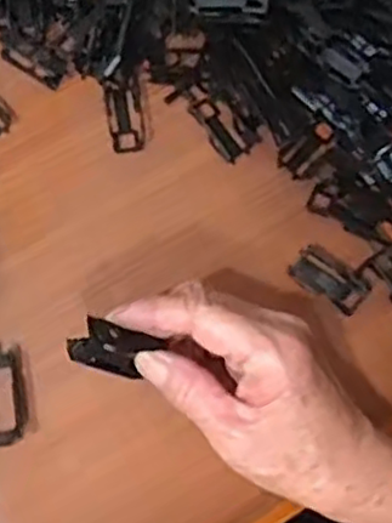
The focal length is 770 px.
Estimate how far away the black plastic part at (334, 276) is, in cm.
40.5
